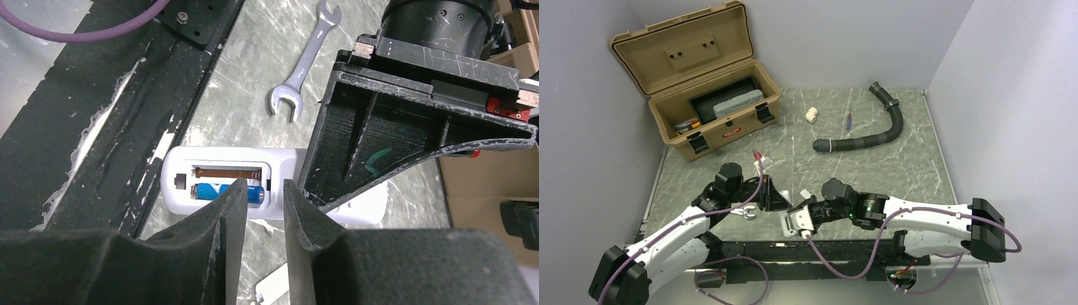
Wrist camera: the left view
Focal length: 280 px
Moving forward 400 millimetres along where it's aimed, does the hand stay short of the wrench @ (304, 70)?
nope
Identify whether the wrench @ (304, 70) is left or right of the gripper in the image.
right
